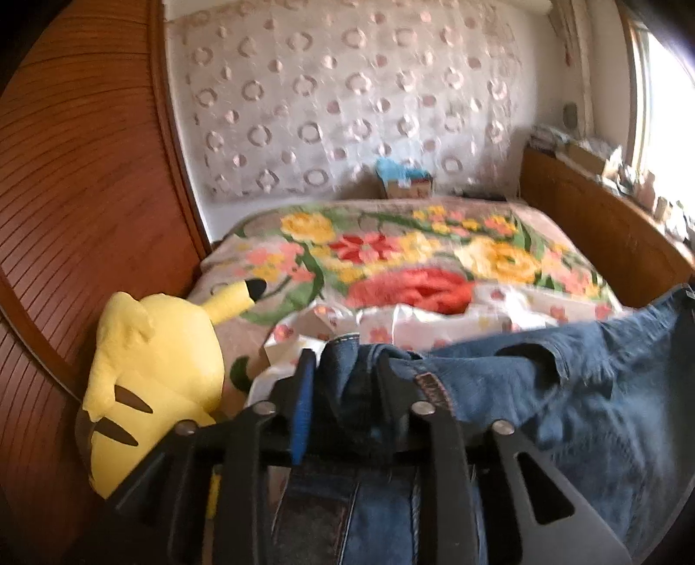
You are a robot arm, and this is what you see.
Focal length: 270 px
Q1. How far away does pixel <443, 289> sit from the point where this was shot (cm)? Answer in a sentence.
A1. Pixel <443, 289> sits 68.7 cm from the camera.

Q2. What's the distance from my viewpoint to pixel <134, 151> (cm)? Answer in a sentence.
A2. Looking through the camera, pixel <134, 151> is about 48.0 cm away.

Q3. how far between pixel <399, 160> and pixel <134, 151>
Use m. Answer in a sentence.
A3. Pixel <399, 160> and pixel <134, 151> sit about 1.552 m from each other.

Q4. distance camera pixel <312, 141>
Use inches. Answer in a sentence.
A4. Pixel <312, 141> lies at roughly 59.1 in from the camera.

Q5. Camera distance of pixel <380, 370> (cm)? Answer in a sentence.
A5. Along the camera's viewing axis, pixel <380, 370> is 10.4 cm out.

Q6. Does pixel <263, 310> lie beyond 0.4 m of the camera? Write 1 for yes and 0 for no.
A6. 1

